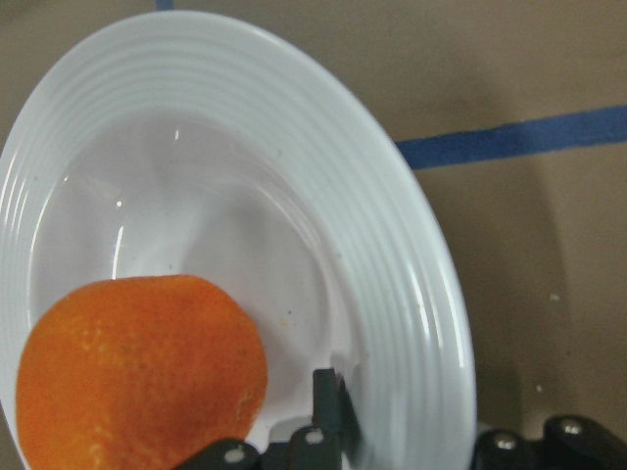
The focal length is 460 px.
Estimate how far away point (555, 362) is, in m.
0.132
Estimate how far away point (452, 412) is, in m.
0.109
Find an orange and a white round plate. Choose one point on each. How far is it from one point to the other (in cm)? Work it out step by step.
Orange: pixel (142, 369), depth: about 12.0 cm
White round plate: pixel (186, 144), depth: about 15.8 cm
Offset across the image: about 6.7 cm
Depth offset = 15.8 - 12.0 = 3.8 cm
Total distance = sqrt(offset across the image^2 + depth offset^2) = sqrt(6.7^2 + 3.8^2) = 7.7 cm
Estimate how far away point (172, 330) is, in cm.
13.0
